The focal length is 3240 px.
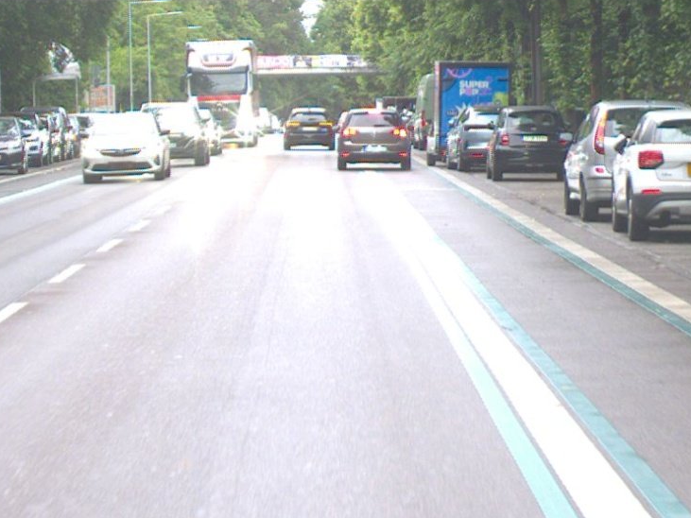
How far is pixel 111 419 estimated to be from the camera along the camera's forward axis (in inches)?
610

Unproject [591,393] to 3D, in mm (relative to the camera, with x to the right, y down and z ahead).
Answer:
(1300, 704, 17140)

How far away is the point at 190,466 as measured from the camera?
13528 millimetres

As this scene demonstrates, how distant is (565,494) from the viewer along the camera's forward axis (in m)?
12.6

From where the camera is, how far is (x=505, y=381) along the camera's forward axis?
698 inches

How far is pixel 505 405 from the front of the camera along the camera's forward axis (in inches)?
637

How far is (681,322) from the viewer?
22244mm

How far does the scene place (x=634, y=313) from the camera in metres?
23.3

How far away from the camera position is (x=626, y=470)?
530 inches

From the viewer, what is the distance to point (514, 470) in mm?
13562
